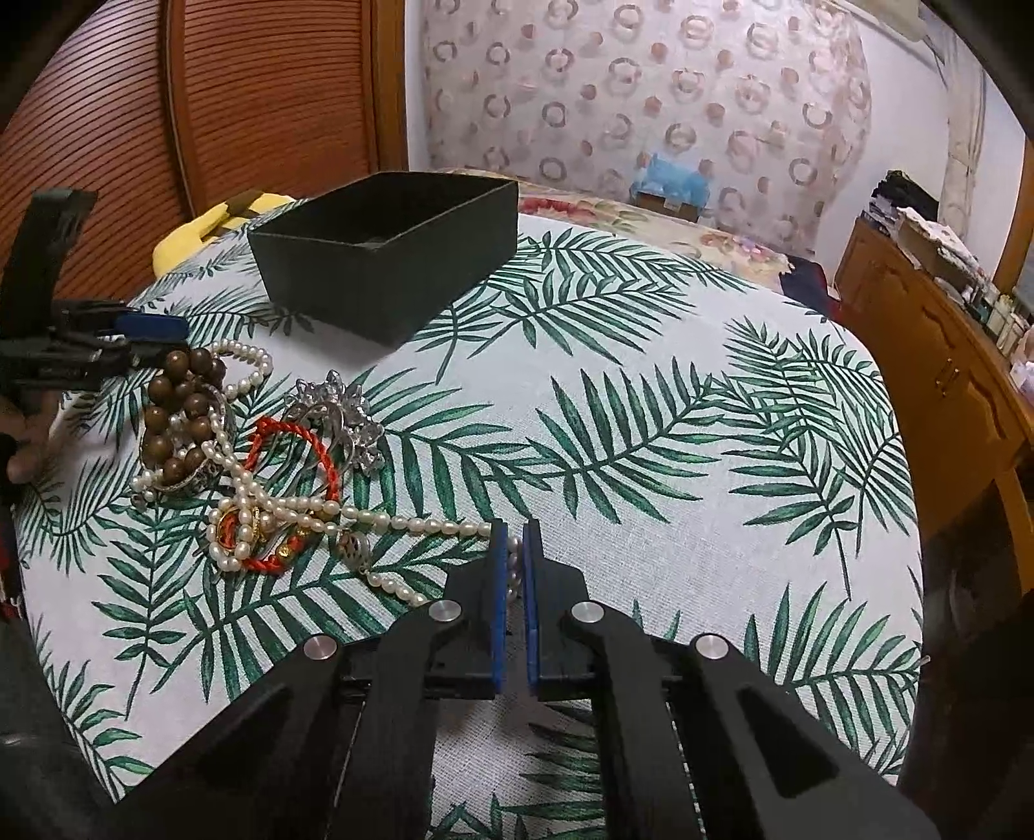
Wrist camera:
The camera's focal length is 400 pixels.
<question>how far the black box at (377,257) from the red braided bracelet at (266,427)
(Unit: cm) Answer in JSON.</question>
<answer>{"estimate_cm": 8.8}</answer>
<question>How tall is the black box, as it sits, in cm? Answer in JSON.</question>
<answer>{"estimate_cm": 5.7}</answer>
